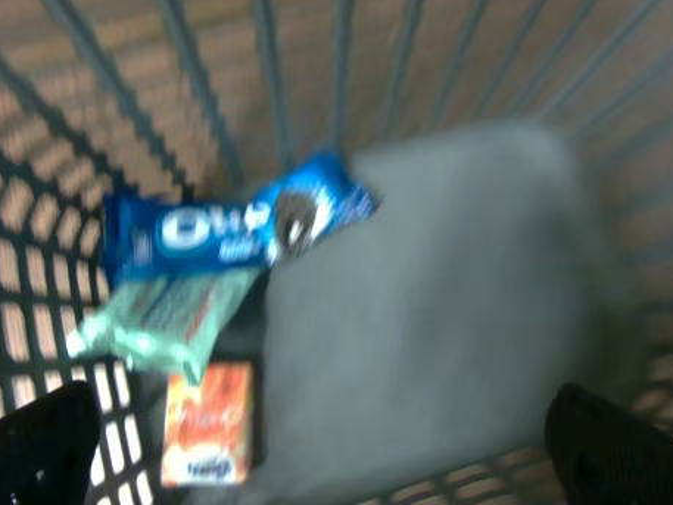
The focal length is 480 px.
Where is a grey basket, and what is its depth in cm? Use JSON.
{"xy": [158, 84], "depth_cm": 21.9}
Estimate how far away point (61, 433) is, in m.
0.08
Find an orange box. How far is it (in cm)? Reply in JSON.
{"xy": [206, 429], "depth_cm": 30.8}
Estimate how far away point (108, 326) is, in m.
0.28
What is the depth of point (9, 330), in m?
0.22
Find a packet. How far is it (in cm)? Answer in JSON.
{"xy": [167, 239], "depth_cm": 30.0}
